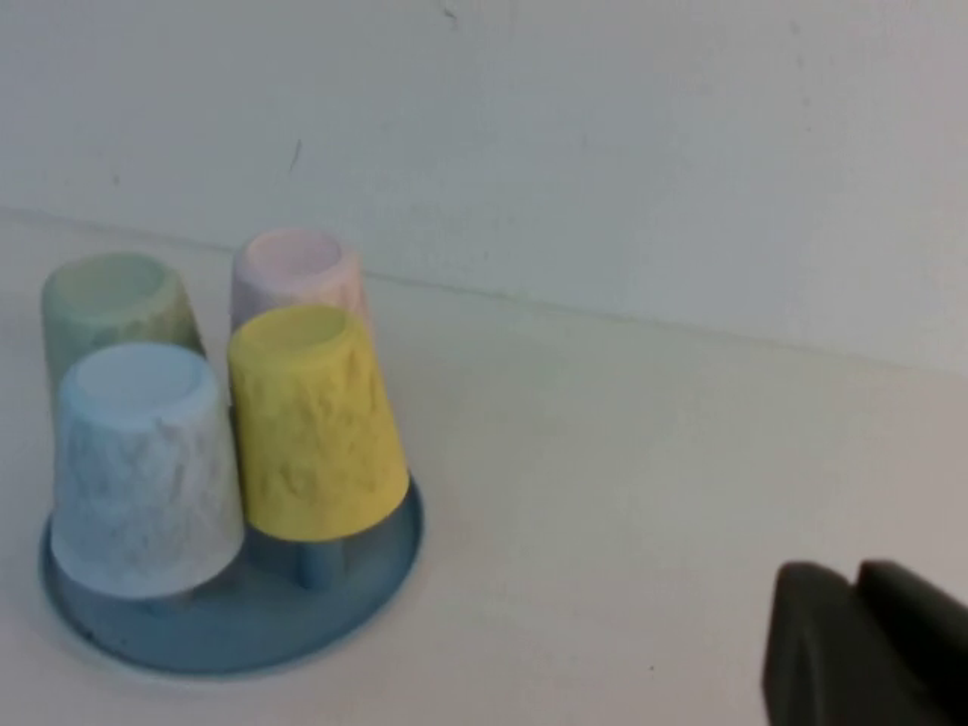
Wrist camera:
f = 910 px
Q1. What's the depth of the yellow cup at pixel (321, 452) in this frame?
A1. 38.0 cm.

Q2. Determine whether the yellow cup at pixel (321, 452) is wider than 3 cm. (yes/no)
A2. Yes.

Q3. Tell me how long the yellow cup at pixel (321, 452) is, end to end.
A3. 10.1 cm.

